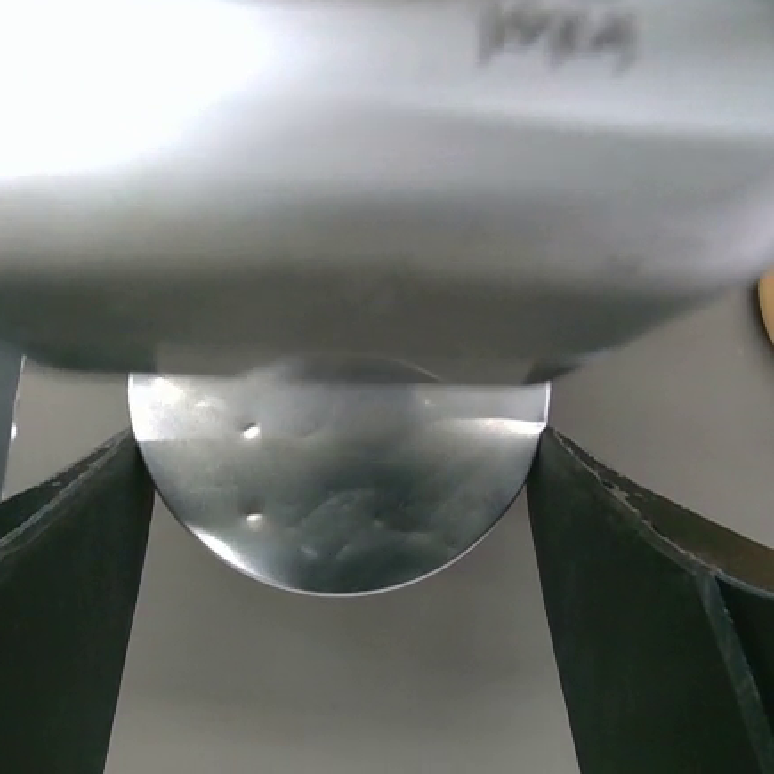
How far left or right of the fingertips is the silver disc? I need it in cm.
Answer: 0.2 left
